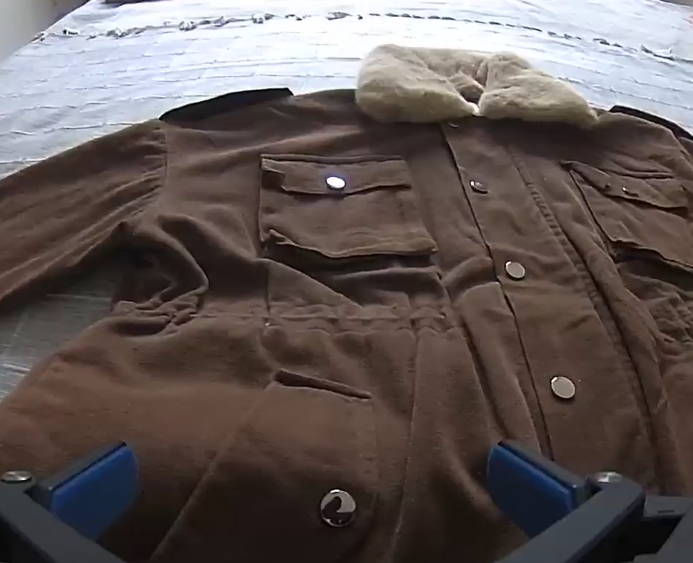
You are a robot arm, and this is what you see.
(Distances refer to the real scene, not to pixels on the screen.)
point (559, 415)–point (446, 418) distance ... 2.7 inches
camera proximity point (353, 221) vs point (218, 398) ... Point (218, 398)
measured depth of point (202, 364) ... 10.6 inches
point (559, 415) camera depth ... 10.5 inches
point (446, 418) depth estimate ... 9.8 inches
